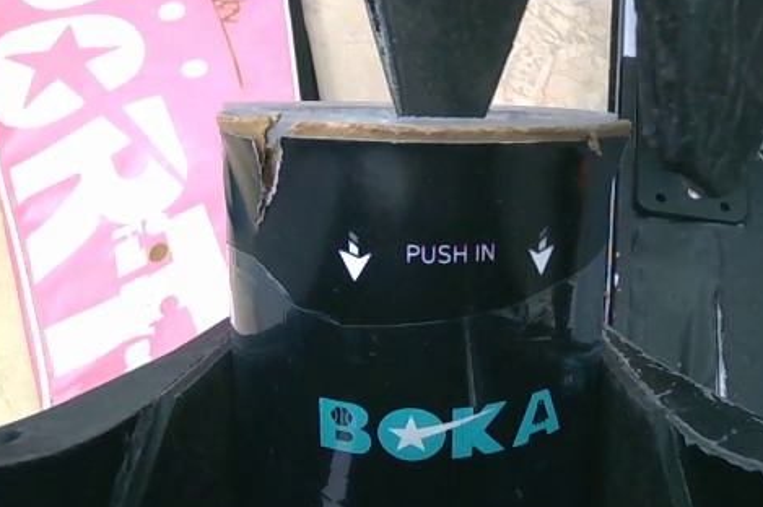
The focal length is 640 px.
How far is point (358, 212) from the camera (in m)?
0.080
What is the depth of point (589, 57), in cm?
46.4
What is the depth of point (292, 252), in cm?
8.5
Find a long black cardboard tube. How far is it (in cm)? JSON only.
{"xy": [417, 265], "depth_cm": 8.1}
